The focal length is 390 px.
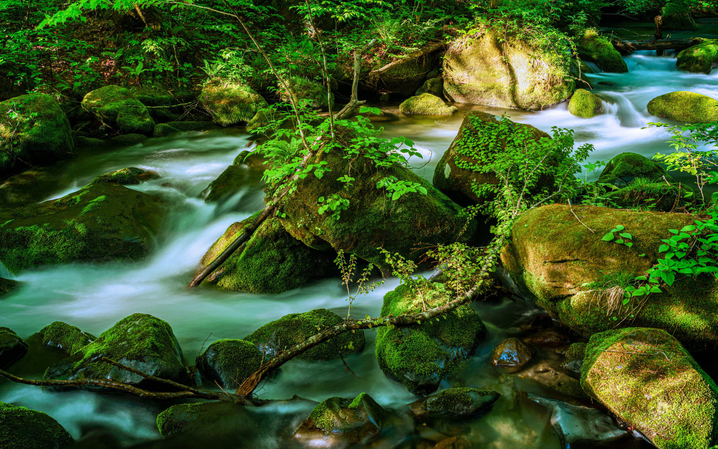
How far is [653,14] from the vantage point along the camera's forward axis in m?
19.1

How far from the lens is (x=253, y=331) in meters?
4.43

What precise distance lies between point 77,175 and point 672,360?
962 centimetres

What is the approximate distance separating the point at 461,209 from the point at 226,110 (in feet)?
25.7

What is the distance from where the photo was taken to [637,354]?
2998mm

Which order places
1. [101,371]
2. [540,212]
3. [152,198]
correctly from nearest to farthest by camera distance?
[101,371] → [540,212] → [152,198]

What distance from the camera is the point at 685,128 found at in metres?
4.18

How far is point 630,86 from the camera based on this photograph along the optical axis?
38.5 ft

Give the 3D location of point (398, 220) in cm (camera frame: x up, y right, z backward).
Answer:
(5, 48, -476)

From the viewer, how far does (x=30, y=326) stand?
14.8ft

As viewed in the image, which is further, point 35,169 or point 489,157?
point 35,169

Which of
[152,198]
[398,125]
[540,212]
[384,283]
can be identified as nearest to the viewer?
[540,212]

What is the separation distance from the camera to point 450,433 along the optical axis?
3145 mm

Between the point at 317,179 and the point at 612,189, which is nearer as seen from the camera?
the point at 317,179

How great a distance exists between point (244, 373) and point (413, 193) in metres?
2.79

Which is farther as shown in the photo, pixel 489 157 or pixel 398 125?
pixel 398 125

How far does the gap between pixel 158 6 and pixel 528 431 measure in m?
14.3

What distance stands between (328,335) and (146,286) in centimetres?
344

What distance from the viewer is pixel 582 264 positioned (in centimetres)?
363

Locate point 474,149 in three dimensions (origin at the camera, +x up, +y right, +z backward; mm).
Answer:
(1064, 1653, -5605)

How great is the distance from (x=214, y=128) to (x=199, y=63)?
13.0ft

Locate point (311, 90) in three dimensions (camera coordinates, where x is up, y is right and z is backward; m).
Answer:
(3.87, -1.38, -11.34)

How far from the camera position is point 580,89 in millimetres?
10742
